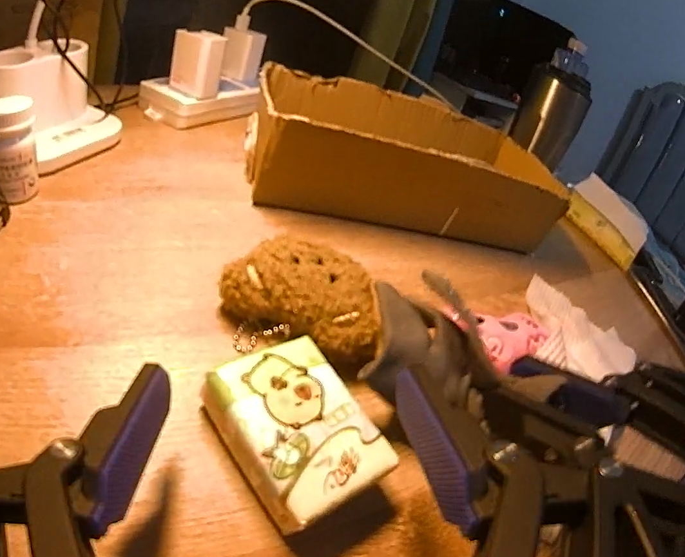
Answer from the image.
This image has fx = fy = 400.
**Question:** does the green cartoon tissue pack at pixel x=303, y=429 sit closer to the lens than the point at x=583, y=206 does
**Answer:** Yes

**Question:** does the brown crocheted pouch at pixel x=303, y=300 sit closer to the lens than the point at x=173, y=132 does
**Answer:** Yes

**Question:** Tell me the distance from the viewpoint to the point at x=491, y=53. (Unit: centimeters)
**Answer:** 154.4 cm

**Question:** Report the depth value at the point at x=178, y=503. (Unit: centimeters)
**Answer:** 11.1 cm

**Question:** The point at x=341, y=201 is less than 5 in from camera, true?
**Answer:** No

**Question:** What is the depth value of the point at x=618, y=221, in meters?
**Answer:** 0.401 m

